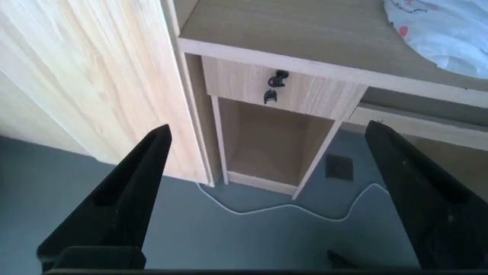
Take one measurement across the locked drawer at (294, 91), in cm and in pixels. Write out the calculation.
Physical size ≈ 28.5 cm
Edges: (205, 75), (356, 103)
Size in the image = sqrt((356 - 205)^2 + (103 - 75)^2) = 154 px
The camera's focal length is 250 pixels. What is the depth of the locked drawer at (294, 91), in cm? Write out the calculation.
Depth = focal length * physical size / size in the image = 250 * 28.5 / 154 = 46.3 cm
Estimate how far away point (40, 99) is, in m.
0.641
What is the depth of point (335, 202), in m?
1.017
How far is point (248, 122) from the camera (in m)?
1.000
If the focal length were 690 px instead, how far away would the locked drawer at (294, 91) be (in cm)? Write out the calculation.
Depth = focal length * physical size / size in the image = 690 * 28.5 / 154 = 127.7 cm
